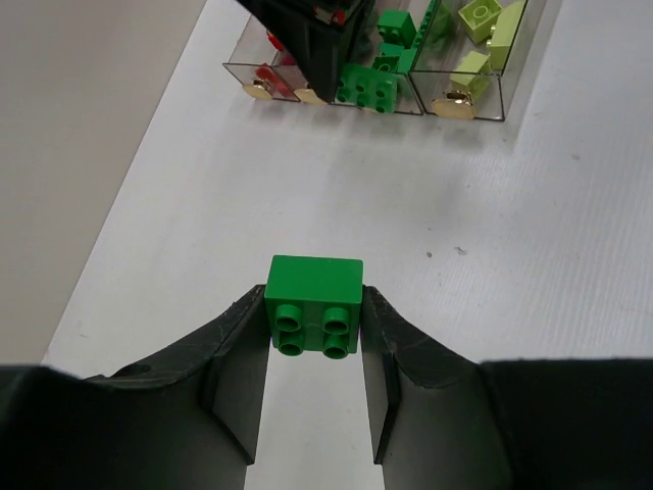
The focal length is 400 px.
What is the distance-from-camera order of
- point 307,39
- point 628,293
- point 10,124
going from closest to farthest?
point 307,39
point 628,293
point 10,124

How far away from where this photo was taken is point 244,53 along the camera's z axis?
49.3 centimetres

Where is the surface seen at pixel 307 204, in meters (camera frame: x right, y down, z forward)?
(-0.024, -0.050, 0.439)

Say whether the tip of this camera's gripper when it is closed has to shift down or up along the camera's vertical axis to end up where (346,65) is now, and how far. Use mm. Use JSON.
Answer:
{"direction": "up", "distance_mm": 149}

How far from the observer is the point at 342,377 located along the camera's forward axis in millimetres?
365

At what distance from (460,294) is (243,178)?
297 millimetres

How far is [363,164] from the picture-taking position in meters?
0.42

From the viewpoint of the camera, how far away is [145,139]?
2.018 feet

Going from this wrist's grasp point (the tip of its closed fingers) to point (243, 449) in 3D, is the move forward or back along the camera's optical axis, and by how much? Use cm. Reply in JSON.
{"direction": "back", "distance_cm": 5.1}

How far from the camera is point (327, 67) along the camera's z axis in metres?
0.27

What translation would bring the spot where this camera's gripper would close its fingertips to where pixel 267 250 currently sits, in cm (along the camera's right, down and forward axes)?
(-6.3, -1.6, 29.6)

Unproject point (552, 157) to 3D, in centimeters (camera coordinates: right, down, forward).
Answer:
(18.9, -7.9, 33.6)

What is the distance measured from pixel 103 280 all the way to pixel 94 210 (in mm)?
106

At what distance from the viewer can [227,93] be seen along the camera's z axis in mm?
555

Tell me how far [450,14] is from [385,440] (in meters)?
0.44

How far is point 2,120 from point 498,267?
569 mm

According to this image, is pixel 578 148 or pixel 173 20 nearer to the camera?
pixel 578 148

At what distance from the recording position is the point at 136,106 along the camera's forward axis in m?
0.59

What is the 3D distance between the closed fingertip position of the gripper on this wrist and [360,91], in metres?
0.19

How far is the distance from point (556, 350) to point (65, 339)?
61.2 centimetres

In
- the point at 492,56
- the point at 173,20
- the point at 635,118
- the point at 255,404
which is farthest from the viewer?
the point at 173,20

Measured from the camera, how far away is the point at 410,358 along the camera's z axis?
7.9 cm

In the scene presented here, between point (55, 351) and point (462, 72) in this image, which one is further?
point (55, 351)

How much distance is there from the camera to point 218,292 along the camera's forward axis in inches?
18.13

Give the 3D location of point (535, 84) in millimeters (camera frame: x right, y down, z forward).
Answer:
(188, -152, 361)

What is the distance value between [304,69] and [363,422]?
0.947 ft

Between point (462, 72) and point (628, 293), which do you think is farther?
point (462, 72)
